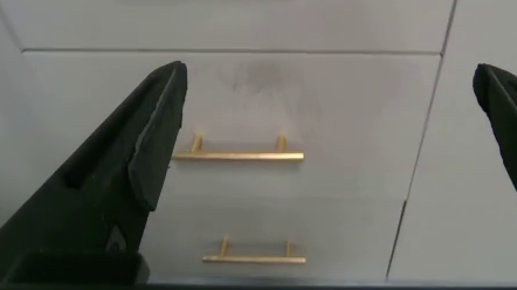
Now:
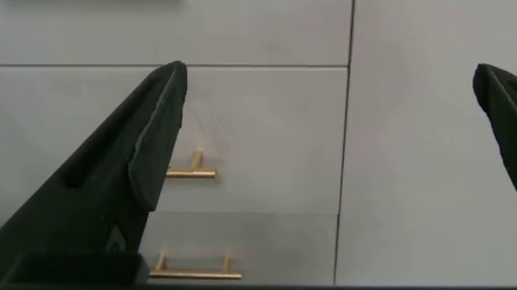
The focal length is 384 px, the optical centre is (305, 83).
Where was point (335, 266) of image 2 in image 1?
[392, 253]
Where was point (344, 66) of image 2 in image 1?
[438, 53]
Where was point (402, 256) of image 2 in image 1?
[461, 244]
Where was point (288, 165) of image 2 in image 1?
[366, 151]
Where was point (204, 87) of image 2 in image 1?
[298, 73]
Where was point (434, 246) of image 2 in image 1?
[493, 233]
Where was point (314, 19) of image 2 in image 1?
[416, 6]
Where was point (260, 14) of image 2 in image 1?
[365, 1]
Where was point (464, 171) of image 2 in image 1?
out of view
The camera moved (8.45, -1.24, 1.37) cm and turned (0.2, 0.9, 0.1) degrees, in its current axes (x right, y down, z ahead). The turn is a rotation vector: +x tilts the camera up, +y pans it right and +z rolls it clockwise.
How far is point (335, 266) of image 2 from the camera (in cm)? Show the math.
Same point in image 1: (392, 253)
Lens distortion: small
Without the rotation = (392, 253) rotated by (-0.2, -0.9, -0.1) degrees = (386, 254)
Parallax in x = 386 - 335 = 51 px
Pixels from centre = 386 - 305 = 81 px
Depth = (focal length * move right - pixels from centre * move ahead) / parallax = (384 * 8.45 - 81 * 1.37) / 51 = (3244.8 - 110.97) / 51 = 3133.83 / 51 = 61.4 cm
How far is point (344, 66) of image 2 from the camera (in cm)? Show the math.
Same point in image 1: (438, 53)
Lens distortion: small
Without the rotation = (438, 53) rotated by (-0.2, -0.9, -0.1) degrees = (431, 54)
Parallax in x = 431 - 344 = 87 px
Pixels from centre = 431 - 305 = 126 px
Depth = (focal length * move right - pixels from centre * move ahead) / parallax = (384 * 8.45 - 126 * 1.37) / 87 = (3244.8 - 172.62) / 87 = 3072.18 / 87 = 35.3 cm
